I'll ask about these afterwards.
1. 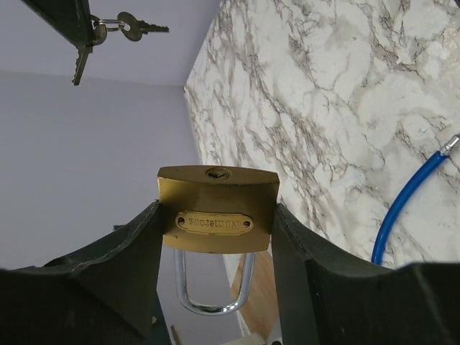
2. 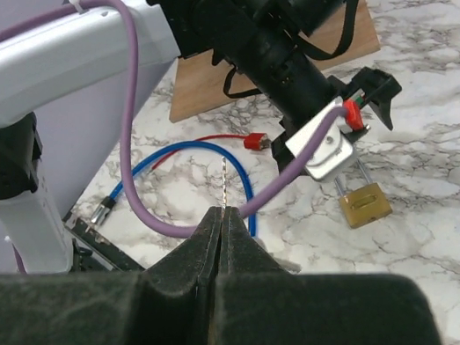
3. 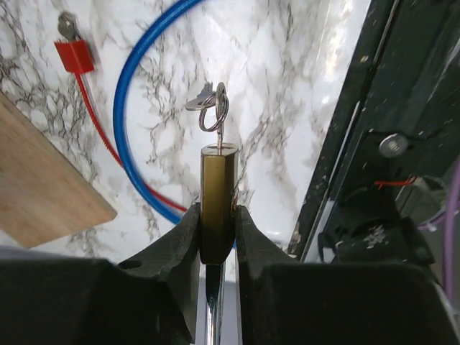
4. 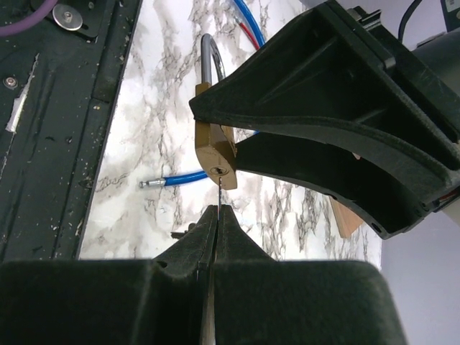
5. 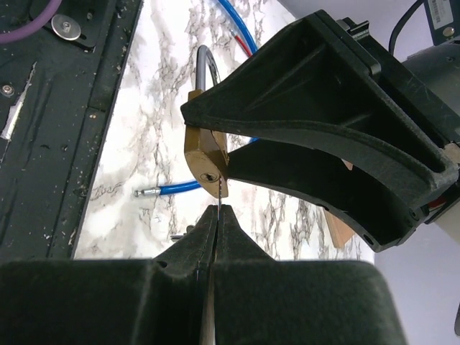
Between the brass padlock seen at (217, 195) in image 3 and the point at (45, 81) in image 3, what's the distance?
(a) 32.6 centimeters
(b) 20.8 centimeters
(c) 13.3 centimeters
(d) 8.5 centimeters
(a) 32.6 centimeters
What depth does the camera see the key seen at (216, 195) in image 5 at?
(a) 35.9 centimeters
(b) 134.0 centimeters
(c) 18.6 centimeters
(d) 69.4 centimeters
(c) 18.6 centimeters
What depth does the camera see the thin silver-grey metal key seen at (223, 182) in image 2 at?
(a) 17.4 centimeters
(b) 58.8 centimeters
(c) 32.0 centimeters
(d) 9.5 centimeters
(b) 58.8 centimeters
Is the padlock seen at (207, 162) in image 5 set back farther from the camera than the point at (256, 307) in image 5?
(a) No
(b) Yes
(b) Yes
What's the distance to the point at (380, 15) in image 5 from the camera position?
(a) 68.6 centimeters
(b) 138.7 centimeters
(a) 68.6 centimeters
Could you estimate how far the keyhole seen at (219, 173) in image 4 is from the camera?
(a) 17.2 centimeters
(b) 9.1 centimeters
(a) 17.2 centimeters
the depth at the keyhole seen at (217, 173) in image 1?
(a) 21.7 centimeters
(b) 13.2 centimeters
(b) 13.2 centimeters
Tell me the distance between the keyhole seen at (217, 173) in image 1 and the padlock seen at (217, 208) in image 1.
1.6 centimeters
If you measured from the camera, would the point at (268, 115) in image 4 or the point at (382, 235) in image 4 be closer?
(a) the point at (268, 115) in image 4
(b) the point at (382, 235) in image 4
(a) the point at (268, 115) in image 4
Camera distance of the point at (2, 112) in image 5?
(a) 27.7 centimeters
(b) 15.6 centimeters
(a) 27.7 centimeters
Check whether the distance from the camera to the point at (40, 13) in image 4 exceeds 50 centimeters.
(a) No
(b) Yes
(a) No
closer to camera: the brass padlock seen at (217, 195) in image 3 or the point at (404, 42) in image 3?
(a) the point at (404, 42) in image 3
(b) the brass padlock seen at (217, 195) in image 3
(b) the brass padlock seen at (217, 195) in image 3
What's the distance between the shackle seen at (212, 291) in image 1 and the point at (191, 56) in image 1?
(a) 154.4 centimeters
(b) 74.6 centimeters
(b) 74.6 centimeters
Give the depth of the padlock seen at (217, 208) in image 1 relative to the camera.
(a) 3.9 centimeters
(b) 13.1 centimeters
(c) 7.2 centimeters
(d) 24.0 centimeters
(b) 13.1 centimeters
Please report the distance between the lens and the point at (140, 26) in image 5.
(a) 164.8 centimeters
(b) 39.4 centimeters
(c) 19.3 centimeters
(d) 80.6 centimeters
(b) 39.4 centimeters
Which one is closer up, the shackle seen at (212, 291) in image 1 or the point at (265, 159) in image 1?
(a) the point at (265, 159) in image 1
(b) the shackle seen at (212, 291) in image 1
(a) the point at (265, 159) in image 1
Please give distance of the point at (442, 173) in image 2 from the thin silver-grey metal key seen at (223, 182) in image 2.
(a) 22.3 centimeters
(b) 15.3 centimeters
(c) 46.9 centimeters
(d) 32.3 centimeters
(d) 32.3 centimeters
